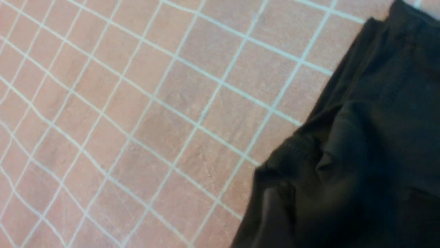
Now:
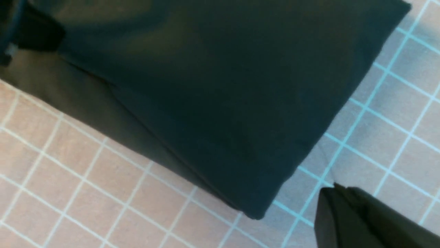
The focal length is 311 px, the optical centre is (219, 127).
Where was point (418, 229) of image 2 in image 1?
on the gripper
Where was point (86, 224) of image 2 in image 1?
out of view
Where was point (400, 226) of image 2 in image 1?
on the gripper
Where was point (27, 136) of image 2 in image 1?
out of view
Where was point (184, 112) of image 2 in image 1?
out of view
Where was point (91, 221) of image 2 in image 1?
out of view
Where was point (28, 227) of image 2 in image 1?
out of view
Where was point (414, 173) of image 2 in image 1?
out of view
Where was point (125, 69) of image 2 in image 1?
out of view
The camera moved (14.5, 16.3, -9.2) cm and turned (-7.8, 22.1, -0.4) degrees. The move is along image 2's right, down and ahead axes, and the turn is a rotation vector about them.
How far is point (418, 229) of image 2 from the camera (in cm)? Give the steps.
Same point in image 1: it moves with the camera, so can't triangulate
Depth ≈ 9.0 cm
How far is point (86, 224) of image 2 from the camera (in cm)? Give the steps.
Same point in image 1: out of view, so can't triangulate
Depth ≈ 29.8 cm
